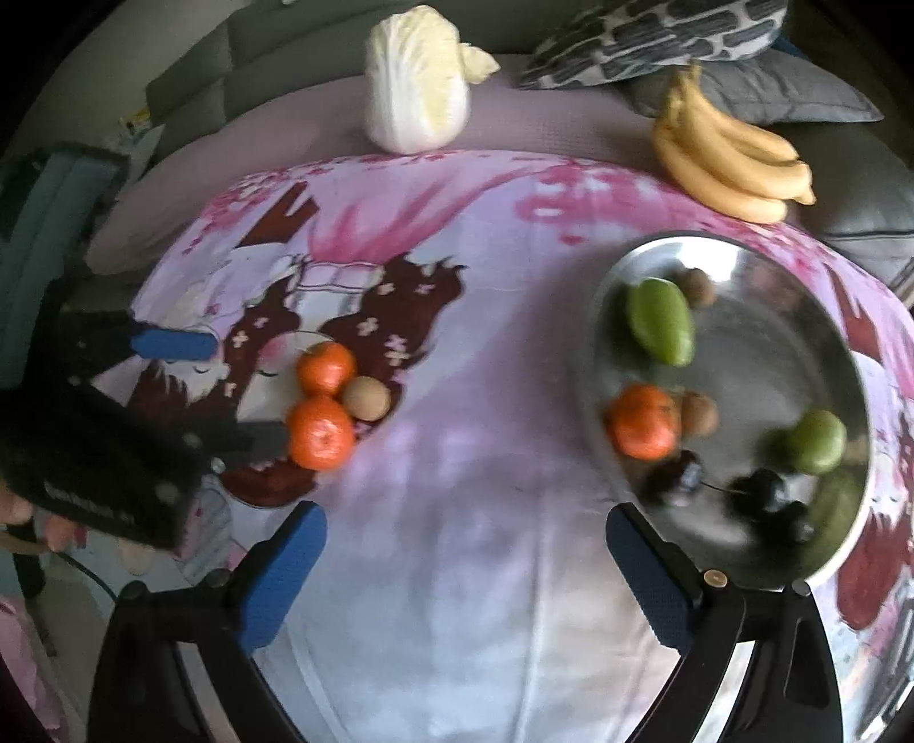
the green mango at (658, 313) range from camera:
170 mm
grip width for the small brown fruit at (366, 398):
28 mm
depth at the small brown fruit at (366, 398):
191 mm
